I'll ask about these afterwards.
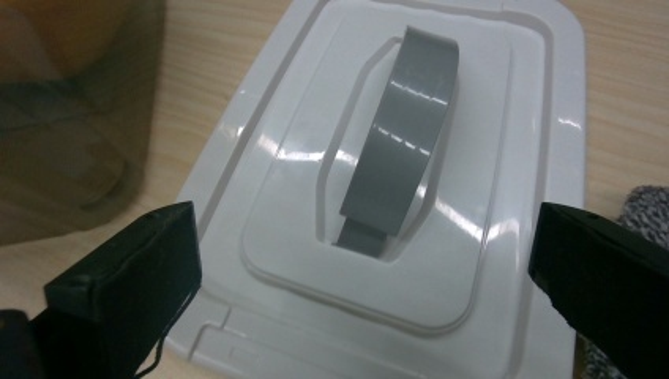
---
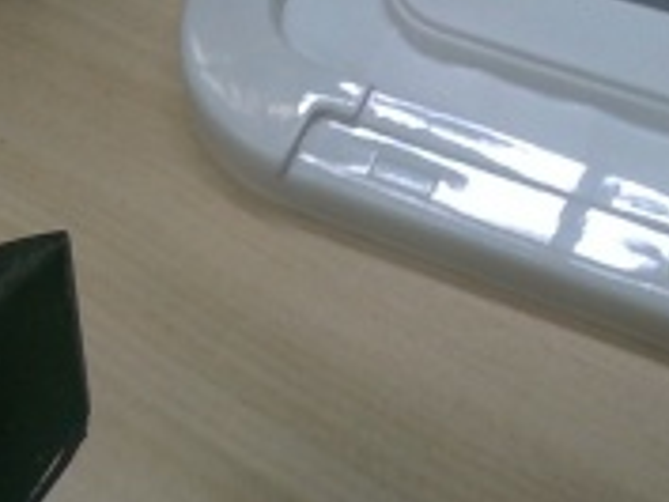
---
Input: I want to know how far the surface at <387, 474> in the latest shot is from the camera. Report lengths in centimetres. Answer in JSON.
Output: {"answer_cm": 13.3}
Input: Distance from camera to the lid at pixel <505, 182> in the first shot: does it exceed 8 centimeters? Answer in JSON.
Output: {"answer": true}
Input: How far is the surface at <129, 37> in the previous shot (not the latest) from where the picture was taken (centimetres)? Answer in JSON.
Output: {"answer_cm": 22.2}
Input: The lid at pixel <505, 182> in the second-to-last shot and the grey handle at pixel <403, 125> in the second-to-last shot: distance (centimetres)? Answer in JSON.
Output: {"answer_cm": 6.8}
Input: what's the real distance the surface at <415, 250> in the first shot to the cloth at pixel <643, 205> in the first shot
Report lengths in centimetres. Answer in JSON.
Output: {"answer_cm": 8.6}
